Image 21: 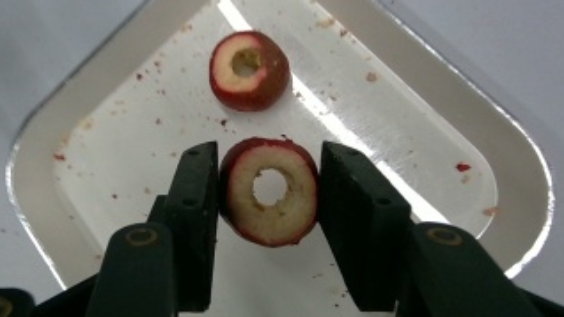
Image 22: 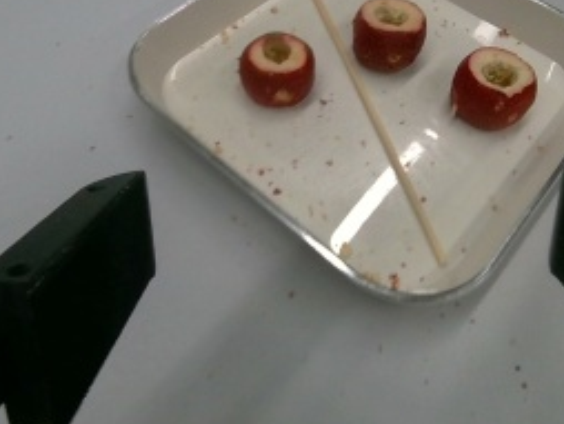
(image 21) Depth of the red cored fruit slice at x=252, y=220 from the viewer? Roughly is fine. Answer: The distance between the lens and the red cored fruit slice at x=252, y=220 is 86 mm.
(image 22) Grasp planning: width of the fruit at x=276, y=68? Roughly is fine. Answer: The real-world width of the fruit at x=276, y=68 is close to 27 mm.
